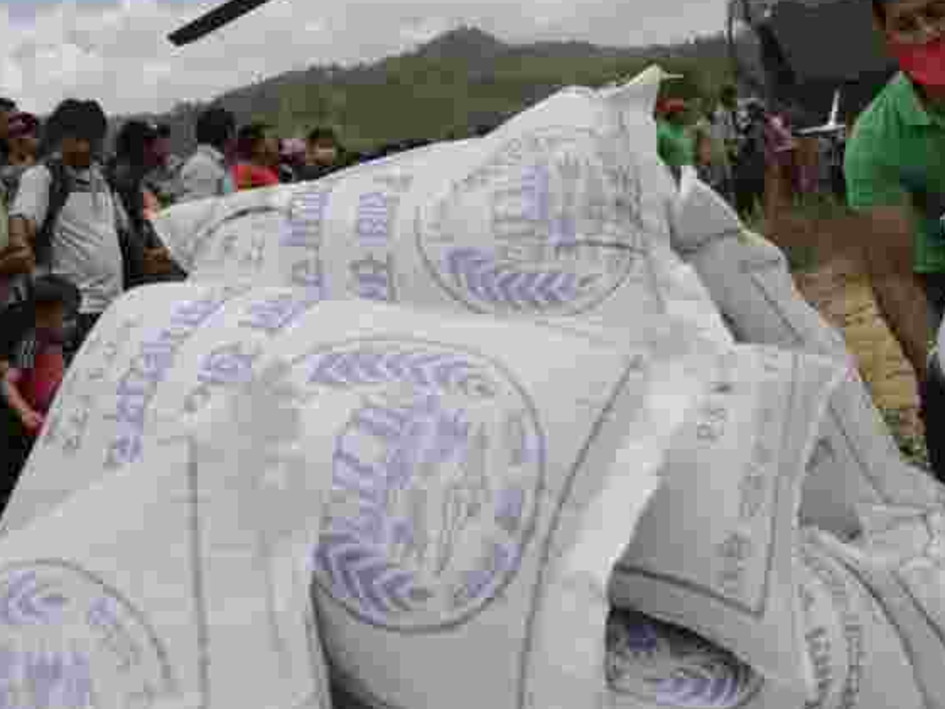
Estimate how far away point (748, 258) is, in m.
2.490
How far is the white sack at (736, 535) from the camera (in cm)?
174.2
